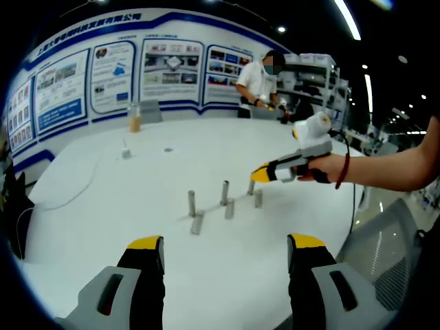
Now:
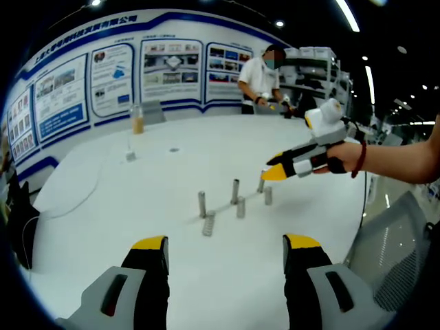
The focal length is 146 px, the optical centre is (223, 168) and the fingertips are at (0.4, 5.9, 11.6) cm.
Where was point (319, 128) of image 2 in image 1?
[304, 140]
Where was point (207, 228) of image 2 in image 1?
[195, 227]
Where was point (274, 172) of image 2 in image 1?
[258, 176]
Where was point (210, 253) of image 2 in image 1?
[198, 251]
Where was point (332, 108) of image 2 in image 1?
[319, 122]
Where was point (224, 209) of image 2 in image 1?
[213, 209]
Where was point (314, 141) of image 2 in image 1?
[299, 153]
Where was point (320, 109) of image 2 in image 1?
[306, 122]
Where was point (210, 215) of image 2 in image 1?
[199, 214]
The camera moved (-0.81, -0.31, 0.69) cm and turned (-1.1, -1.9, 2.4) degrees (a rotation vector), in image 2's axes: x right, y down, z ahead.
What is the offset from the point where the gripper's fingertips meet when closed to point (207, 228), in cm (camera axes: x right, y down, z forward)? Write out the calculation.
Match in image 1: (195, 227)
Lens distortion: small
Corrected for the turn = (195, 227) rotated by (1.1, 1.9, -2.4) degrees = (203, 224)
Parallax in x = 203 - 207 = -4 px, too small to triangulate
Depth by eye ≈ 24.0 cm
Right of the camera ≈ -2.8 cm
Down from the camera ≈ 10.5 cm
From the fingertips = (right, down, depth) - fingertips = (-2.8, 10.5, 24.0) - (0.4, 5.9, 11.6) = (-3.2, 4.6, 12.4) cm
If I closed now, would that point be between the fingertips? no
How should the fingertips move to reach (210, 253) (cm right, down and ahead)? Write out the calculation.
Match in image 1: (198, 251)
Lens distortion: too large to triangulate
Depth by eye ≈ 20.1 cm
Right of the camera ≈ -2.0 cm
Down from the camera ≈ 13.2 cm
From the fingertips = (right, down, depth) - fingertips = (-2.0, 13.2, 20.1) - (0.4, 5.9, 11.6) = (-2.4, 7.3, 8.5) cm
If I closed now, would that point be between the fingertips? no
